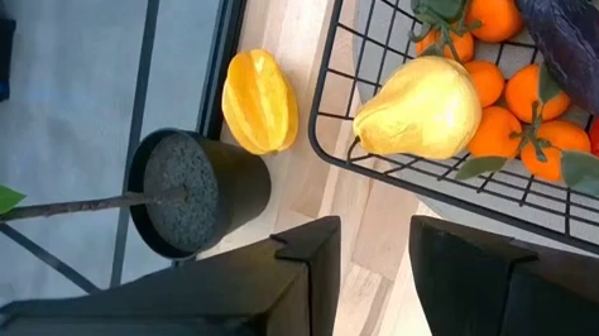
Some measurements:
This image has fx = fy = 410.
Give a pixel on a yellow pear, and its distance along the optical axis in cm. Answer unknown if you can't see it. <436, 109>, 28 cm
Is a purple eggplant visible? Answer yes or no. Yes.
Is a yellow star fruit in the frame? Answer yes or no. Yes.
